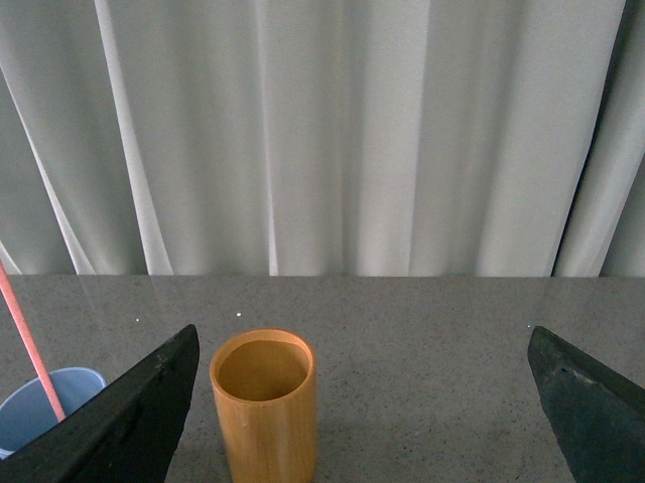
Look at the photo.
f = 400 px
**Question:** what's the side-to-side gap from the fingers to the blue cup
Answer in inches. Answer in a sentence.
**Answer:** For the fingers to line up with the blue cup, the hand should shift 9.7 inches left.

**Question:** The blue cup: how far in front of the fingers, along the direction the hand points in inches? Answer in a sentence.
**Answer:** The forward offset of the blue cup from the gripper's fingertips along the gripper's axis is 5.1 inches.

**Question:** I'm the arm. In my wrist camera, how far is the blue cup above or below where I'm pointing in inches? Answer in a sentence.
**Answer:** Relative to where the jaws point in the wrist view, the blue cup is 8.2 inches down.

